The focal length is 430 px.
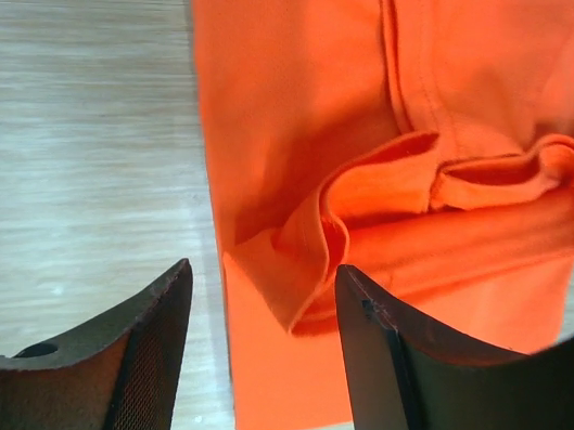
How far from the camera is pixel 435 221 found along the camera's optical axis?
20.4 cm

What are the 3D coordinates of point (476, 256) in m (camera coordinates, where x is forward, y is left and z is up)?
(0.205, -0.091, -0.020)

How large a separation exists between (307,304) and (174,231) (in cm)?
8.2

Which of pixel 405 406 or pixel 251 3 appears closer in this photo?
pixel 405 406

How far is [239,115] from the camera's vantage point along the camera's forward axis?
0.185 metres

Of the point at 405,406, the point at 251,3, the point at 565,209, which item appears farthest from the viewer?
the point at 565,209

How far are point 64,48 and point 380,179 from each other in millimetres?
139

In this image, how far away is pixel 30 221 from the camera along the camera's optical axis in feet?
0.631

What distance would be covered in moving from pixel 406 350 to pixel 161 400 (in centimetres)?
6.2

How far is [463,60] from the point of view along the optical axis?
19.5 cm

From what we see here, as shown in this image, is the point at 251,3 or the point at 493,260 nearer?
the point at 251,3

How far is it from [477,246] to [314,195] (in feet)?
0.293

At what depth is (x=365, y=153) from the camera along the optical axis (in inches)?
7.71

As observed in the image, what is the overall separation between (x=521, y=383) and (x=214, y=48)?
6.35 inches

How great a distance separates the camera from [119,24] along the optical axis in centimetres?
16.4

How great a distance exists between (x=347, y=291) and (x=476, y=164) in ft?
0.352

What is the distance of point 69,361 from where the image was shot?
6.0 cm

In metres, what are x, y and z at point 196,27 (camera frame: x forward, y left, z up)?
(0.168, 0.036, 0.075)

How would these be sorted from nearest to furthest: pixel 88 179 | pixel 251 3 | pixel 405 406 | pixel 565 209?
pixel 405 406, pixel 251 3, pixel 88 179, pixel 565 209

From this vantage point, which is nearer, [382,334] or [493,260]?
[382,334]

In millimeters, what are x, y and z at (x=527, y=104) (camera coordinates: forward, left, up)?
(204, -115, 53)

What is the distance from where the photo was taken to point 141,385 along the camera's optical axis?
0.086 meters

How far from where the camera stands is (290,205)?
0.202 metres
